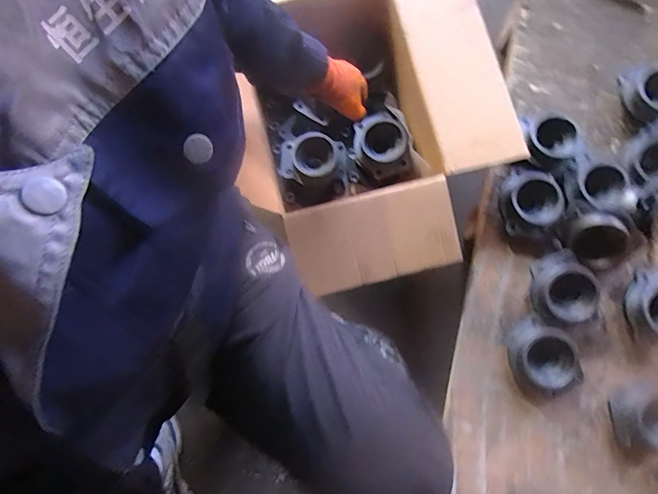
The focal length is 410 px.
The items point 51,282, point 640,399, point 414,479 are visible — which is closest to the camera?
point 51,282

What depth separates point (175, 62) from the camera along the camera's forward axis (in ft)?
0.661

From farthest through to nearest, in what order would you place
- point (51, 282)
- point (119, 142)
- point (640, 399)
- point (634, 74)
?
point (634, 74) > point (640, 399) > point (119, 142) > point (51, 282)

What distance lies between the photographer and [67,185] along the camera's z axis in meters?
0.174

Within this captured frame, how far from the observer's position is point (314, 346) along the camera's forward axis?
37.0cm

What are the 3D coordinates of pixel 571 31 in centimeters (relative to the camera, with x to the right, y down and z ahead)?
(48.8, -43.3, 81.9)

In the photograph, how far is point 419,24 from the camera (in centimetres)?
70.2

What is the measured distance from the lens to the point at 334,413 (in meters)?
0.342

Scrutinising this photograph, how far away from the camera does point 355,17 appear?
775 mm

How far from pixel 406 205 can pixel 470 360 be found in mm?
295

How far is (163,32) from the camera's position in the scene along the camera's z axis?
194 millimetres

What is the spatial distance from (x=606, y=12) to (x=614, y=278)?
0.543m

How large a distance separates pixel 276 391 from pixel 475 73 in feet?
2.043

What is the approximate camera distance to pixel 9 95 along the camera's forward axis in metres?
0.165

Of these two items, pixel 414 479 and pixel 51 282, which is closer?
pixel 51 282

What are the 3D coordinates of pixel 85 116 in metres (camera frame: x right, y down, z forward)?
(-0.116, -0.062, 0.194)

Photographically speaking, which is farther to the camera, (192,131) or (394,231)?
(394,231)

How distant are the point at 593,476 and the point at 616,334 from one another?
0.232 meters

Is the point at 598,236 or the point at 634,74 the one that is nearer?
the point at 598,236

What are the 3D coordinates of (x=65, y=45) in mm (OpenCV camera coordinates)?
(-117, -90, 181)

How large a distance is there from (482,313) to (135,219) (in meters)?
0.640

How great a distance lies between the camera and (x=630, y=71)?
770 millimetres

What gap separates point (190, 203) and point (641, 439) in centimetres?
76.8
